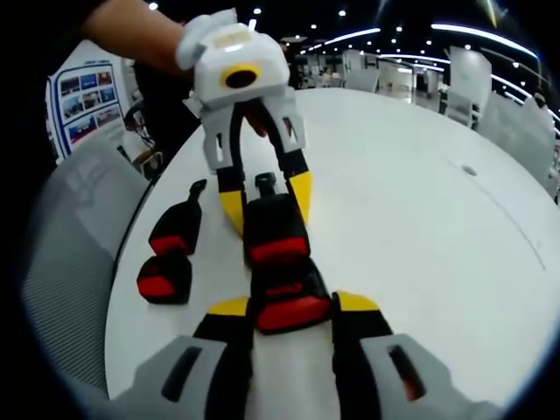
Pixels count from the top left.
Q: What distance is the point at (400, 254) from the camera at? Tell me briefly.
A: Looks like 5.5 inches.
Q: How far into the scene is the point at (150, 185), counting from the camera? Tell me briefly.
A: 12.7 inches from the camera.
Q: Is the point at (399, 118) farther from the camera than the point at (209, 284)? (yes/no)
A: Yes.
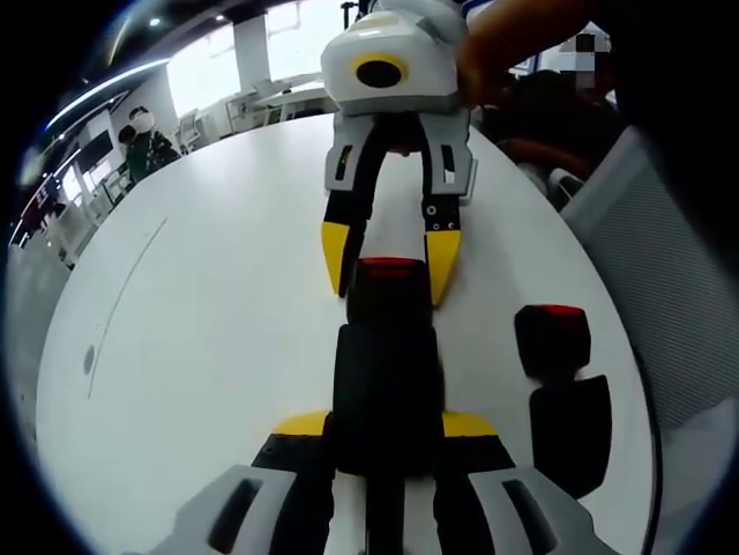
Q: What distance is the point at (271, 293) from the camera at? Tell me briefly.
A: Looks like 6.8 inches.
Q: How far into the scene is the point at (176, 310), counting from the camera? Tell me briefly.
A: 6.5 inches from the camera.
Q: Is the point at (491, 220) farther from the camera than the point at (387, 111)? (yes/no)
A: Yes.
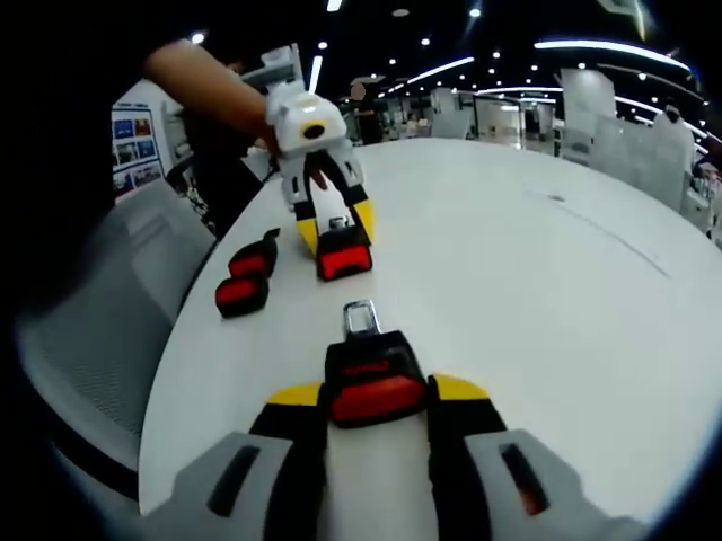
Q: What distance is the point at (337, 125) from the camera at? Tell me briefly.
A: Looks like 8.3 inches.
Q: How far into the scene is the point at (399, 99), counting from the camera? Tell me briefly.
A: 190.3 inches from the camera.
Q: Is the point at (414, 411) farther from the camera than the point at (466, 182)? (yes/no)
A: No.
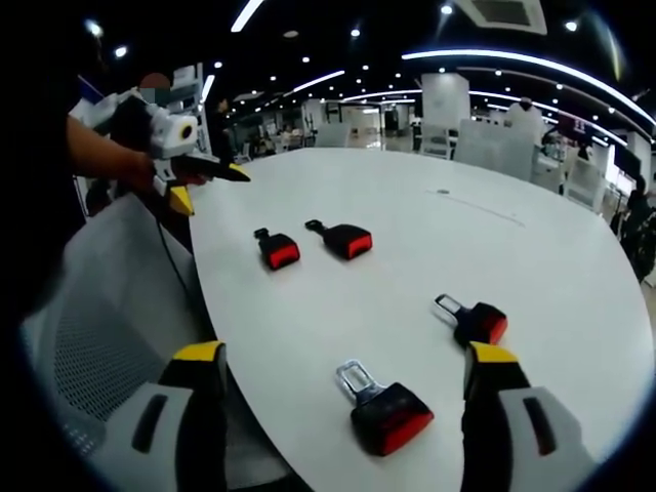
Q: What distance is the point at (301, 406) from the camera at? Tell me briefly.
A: Looks like 5.7 inches.
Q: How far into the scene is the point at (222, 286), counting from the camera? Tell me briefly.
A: 11.3 inches from the camera.
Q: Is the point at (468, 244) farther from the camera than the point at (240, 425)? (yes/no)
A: Yes.
